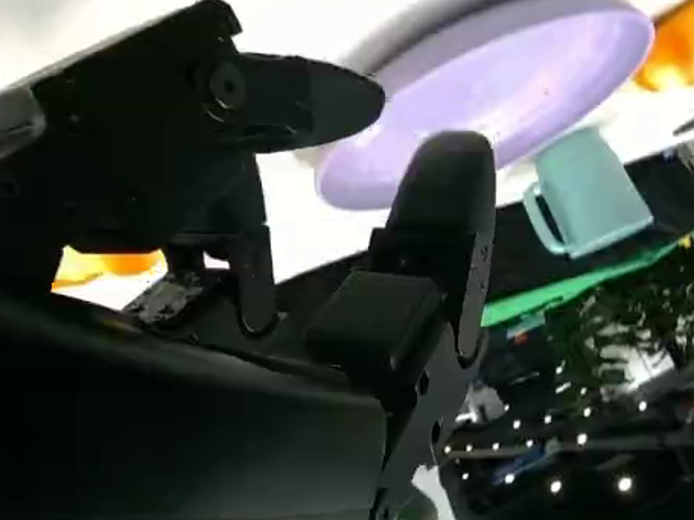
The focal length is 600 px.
distance from pixel (267, 168) to pixel (331, 53)? I need it in inches.
~3.9 inches
How far apart are pixel (314, 14) and pixel (681, 390) in real space, point to point? I need it in inches.
~183.2 inches
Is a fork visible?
no
